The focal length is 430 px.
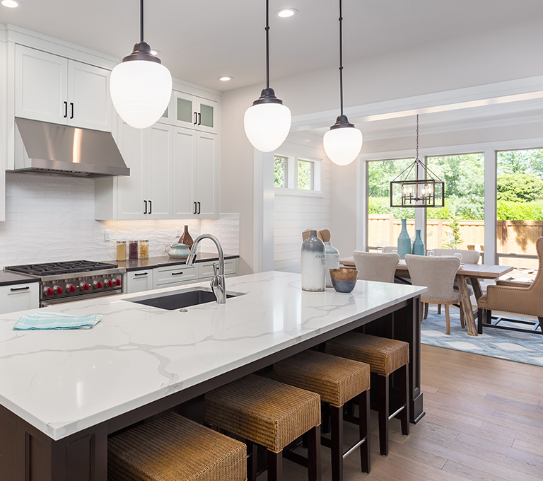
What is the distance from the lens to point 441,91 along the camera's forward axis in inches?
142

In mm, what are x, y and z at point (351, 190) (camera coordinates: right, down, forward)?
(1367, -857, 7344)

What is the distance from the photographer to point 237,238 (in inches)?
198

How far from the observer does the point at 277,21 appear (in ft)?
10.6

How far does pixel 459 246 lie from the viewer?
6.52 metres

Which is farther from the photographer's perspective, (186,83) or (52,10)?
(186,83)

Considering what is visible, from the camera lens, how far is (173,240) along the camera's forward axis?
5043 mm

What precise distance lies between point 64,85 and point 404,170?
507 cm

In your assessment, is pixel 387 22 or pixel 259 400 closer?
pixel 259 400

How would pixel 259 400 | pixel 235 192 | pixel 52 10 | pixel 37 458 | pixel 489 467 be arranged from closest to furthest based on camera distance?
pixel 37 458 < pixel 259 400 < pixel 489 467 < pixel 52 10 < pixel 235 192

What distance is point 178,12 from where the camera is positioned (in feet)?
10.3

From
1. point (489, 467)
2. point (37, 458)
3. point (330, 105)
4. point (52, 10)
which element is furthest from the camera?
point (330, 105)

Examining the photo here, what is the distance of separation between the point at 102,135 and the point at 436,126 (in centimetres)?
476

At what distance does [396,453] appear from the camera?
230 centimetres

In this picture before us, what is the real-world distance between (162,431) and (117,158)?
3.05m

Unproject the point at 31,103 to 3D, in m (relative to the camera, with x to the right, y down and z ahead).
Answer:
(-1.95, -1.11, 3.46)

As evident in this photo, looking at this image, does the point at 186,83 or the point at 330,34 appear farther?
the point at 186,83

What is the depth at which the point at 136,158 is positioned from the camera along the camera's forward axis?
427 centimetres

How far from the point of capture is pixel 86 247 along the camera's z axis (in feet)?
13.8

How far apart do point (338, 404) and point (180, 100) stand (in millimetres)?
3833

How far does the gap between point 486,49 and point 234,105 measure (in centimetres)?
267

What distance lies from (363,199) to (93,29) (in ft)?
16.3

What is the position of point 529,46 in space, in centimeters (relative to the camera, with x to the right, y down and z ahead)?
(195, -146, 322)
